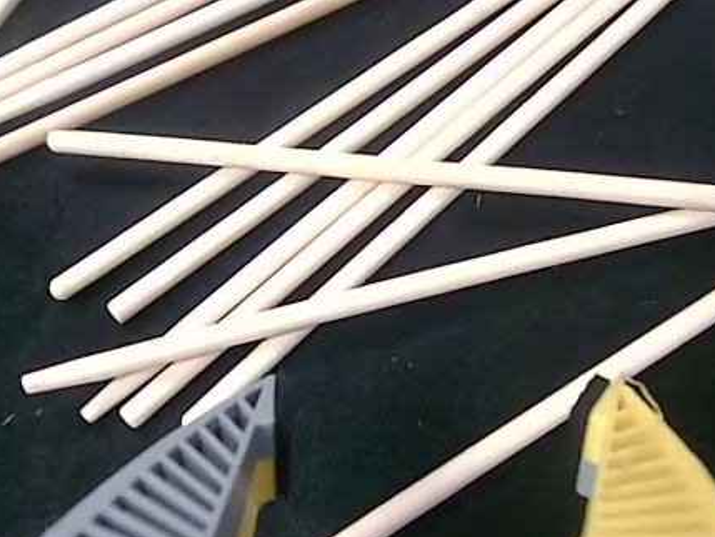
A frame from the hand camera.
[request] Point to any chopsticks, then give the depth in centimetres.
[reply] (x=355, y=175), 17.9 cm
